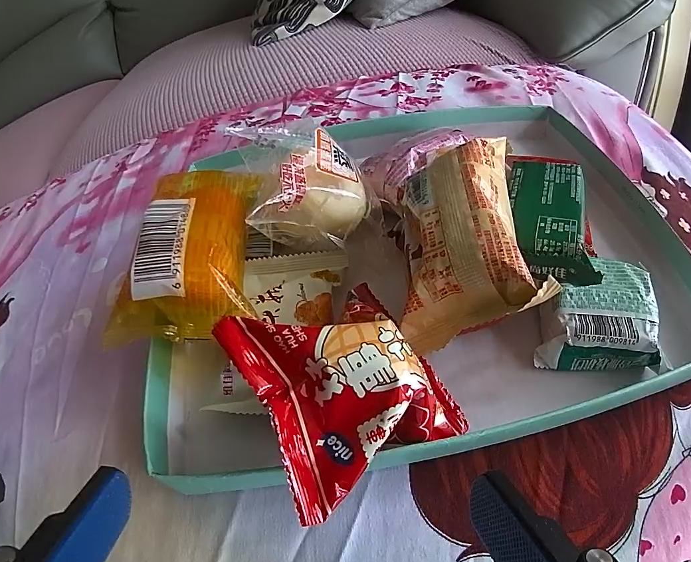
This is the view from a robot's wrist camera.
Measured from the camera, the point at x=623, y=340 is 0.15 meters away.
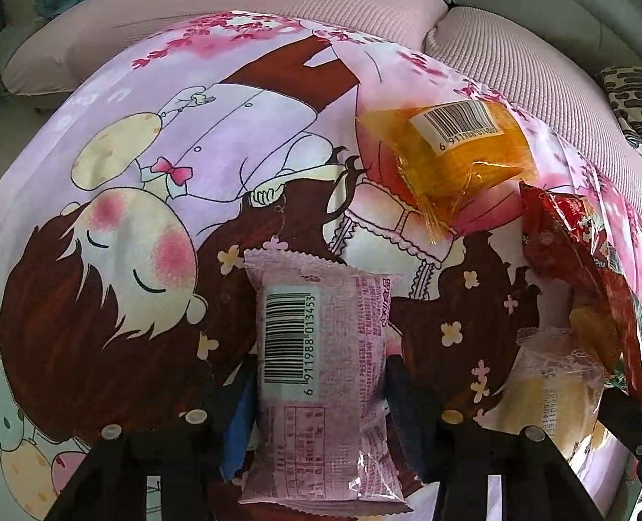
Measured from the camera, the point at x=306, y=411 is 0.08 meters away.
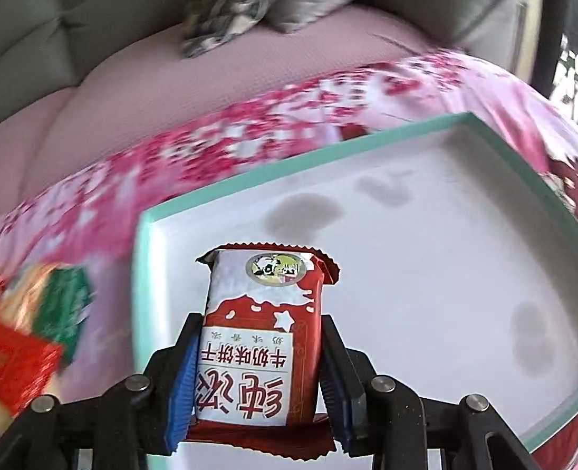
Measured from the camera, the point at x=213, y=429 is 0.08 meters away.
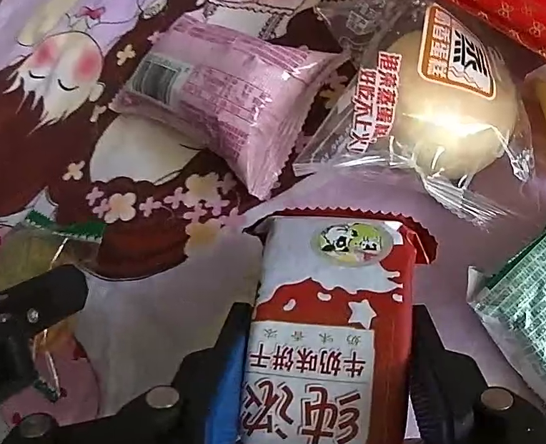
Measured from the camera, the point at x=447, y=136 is 0.12 meters away.
